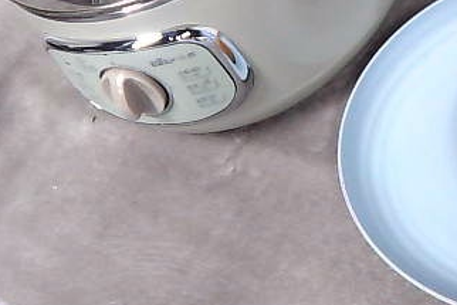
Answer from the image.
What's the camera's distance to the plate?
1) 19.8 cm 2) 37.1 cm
2) 37.1 cm
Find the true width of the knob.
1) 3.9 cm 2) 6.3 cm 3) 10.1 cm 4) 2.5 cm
1) 3.9 cm
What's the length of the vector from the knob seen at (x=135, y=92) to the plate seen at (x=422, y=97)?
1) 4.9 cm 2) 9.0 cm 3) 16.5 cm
3) 16.5 cm
